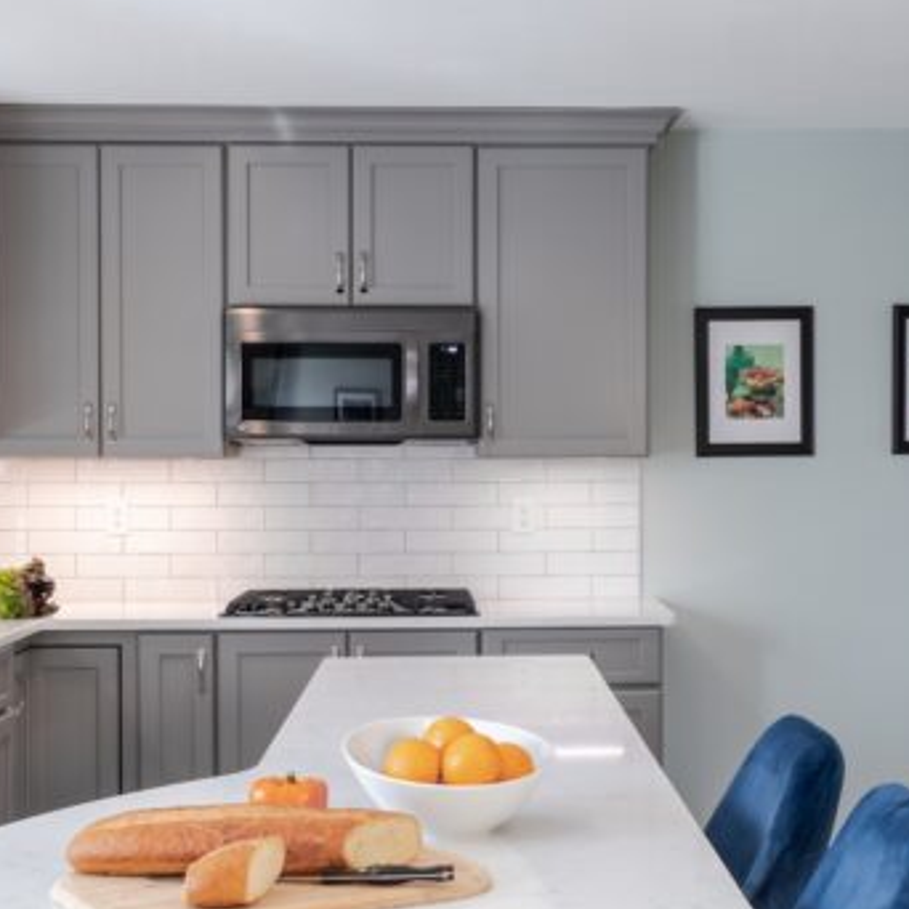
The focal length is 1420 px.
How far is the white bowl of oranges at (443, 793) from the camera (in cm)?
176.0
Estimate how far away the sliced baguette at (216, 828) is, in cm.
158.2
